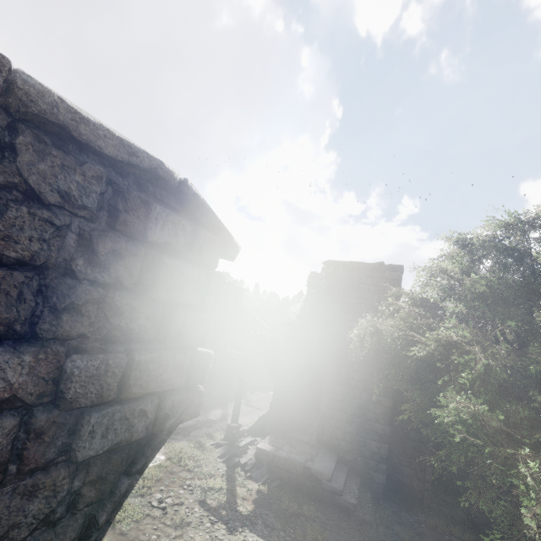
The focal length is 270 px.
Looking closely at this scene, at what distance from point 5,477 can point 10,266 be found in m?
1.25

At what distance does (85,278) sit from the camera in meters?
1.92

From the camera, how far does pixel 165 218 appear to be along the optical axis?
8.02ft

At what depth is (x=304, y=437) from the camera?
47.0ft

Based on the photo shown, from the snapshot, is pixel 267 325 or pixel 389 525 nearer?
pixel 389 525

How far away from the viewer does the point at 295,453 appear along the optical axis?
12.5 meters

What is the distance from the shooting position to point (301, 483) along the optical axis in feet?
37.8

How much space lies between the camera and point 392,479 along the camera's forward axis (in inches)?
520

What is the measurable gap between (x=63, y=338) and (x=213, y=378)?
2829 centimetres

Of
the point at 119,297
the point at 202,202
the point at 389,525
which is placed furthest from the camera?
the point at 389,525

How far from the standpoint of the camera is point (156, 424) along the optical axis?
2.54 metres

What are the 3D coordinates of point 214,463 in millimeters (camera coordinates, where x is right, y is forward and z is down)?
(-2500, 12031, 8591)

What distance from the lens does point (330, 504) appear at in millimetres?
10906

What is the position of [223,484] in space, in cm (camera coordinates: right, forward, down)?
(-180, 1037, 821)

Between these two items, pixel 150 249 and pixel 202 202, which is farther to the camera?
pixel 202 202

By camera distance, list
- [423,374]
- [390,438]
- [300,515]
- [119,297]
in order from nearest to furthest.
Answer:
[119,297]
[423,374]
[300,515]
[390,438]

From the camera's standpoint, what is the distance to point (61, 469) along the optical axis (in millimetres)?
1867

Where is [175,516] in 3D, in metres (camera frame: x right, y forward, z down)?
(-2.88, 8.20, 7.44)

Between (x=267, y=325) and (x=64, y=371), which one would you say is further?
(x=267, y=325)

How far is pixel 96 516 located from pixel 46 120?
9.29ft

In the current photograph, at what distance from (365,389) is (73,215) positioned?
14.6 m

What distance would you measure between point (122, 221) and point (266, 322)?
139 feet

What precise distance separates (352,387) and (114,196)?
47.3 ft
